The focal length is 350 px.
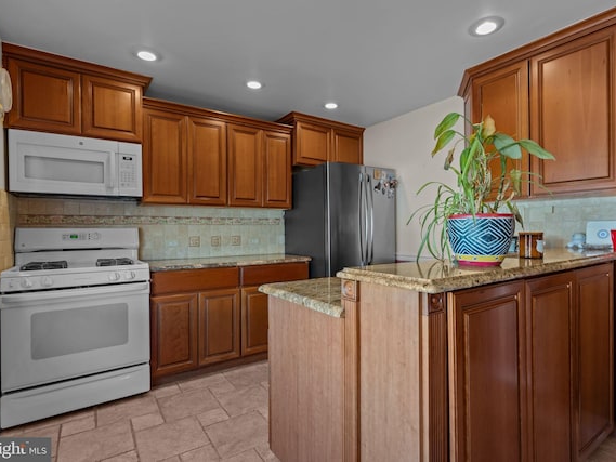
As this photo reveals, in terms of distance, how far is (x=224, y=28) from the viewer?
2.12 meters

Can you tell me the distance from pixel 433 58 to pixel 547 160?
102 centimetres

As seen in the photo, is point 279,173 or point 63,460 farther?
point 279,173

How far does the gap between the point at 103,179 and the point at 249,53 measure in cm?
140

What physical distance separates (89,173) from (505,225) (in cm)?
269

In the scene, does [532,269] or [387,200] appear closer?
[532,269]

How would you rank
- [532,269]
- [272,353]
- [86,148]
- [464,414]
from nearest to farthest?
[464,414] < [532,269] < [272,353] < [86,148]

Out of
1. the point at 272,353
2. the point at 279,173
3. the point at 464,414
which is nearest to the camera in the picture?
the point at 464,414

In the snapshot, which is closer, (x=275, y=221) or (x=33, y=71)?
(x=33, y=71)

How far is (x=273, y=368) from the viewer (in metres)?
1.69

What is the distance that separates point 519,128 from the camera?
89.9 inches

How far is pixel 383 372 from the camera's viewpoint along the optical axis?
1.10 m

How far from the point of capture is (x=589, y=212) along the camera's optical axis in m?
2.27

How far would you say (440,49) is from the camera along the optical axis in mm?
2287

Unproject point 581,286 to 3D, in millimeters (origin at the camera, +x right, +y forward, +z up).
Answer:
(1268, 1581, -256)

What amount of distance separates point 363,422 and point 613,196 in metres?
2.16

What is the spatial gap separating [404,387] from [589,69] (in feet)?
7.07

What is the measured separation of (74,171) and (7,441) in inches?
65.1

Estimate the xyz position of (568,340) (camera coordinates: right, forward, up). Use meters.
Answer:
(1.12, 1.47, -0.47)

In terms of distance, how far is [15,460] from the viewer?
5.62ft

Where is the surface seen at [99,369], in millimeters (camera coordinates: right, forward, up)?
(-1379, 2399, -918)

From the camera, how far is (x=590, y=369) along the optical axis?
1644 mm

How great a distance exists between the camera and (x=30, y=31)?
2.18m
